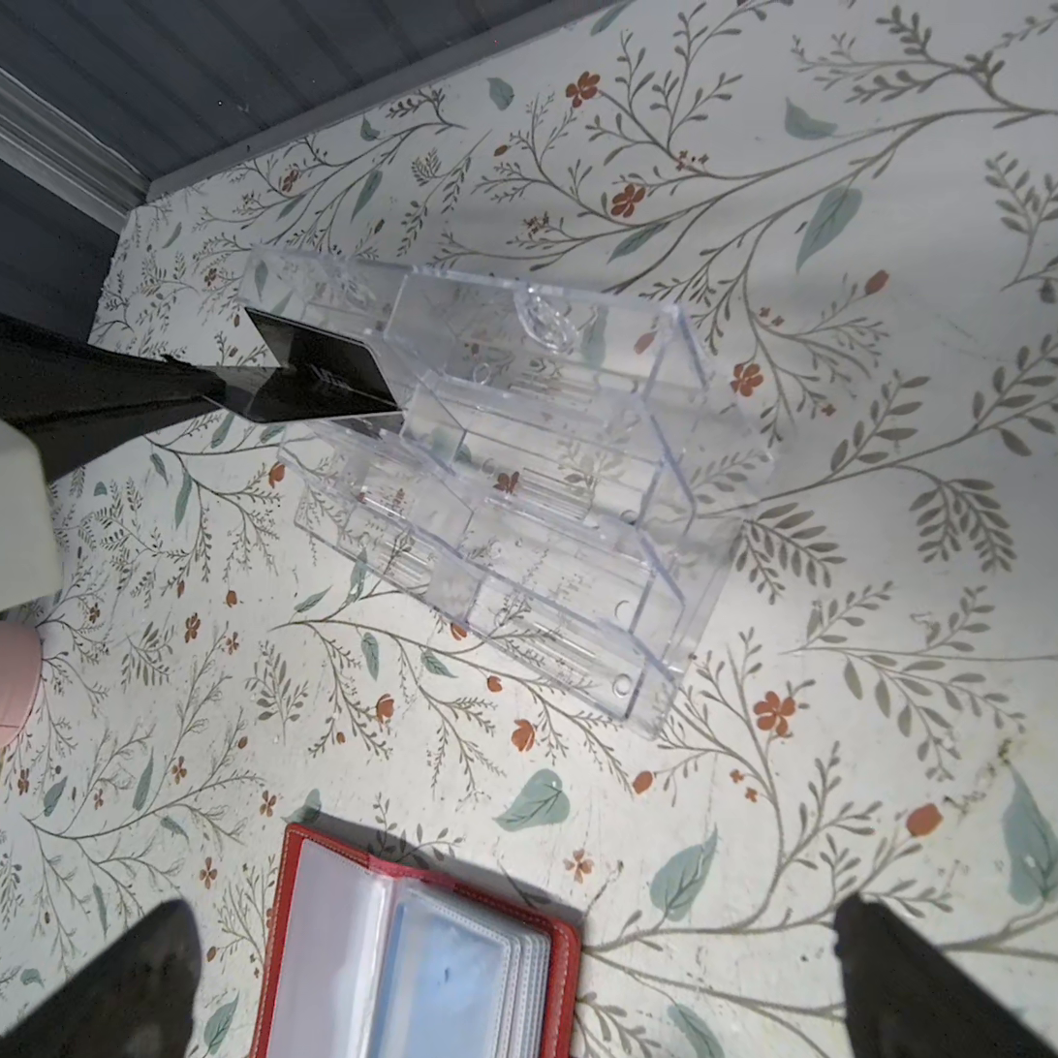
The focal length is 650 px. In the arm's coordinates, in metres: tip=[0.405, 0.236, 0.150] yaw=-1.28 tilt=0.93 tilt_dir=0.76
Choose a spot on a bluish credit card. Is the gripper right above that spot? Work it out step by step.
Bluish credit card: at (432, 996)
Where the gripper would land: (761, 876)
Error right in the picture ≈ -0.124 m
Error up in the picture ≈ -0.043 m
Picture right, in the arm's axes = (cos(yaw), sin(yaw)) = (cos(-1.28), sin(-1.28)) = (0.287, -0.958)
Picture up, in the arm's axes = (-sin(yaw), cos(yaw)) = (0.958, 0.287)
Move = error right × picture right + error up × picture up = -0.124 × (0.287, -0.958) + (-0.043) × (0.958, 0.287) = (-0.077, 0.106) m
Target = tip + move = (0.405, 0.236) + (-0.077, 0.106) = (0.328, 0.342) m
Length of the move = √((-0.077)² + 0.106²) = 0.131 m
Lined up (within 0.02 m)? 0.131 ≥ 0.02, so no
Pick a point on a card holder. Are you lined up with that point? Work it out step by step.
Card holder: at (321, 968)
Where the gripper would land: (761, 876)
Error right in the picture ≈ -0.190 m
Error up in the picture ≈ -0.042 m
Picture right, in the arm's axes = (cos(yaw), sin(yaw)) = (cos(-1.28), sin(-1.28)) = (0.287, -0.958)
Picture up, in the arm's axes = (-sin(yaw), cos(yaw)) = (0.958, 0.287)
Move = error right × picture right + error up × picture up = -0.190 × (0.287, -0.958) + (-0.042) × (0.958, 0.287) = (-0.095, 0.170) m
Target = tip + move = (0.405, 0.236) + (-0.095, 0.170) = (0.310, 0.406) m
Length of the move = √((-0.095)² + 0.170²) = 0.195 m
Lined up (within 0.02 m)? 0.195 ≥ 0.02, so no
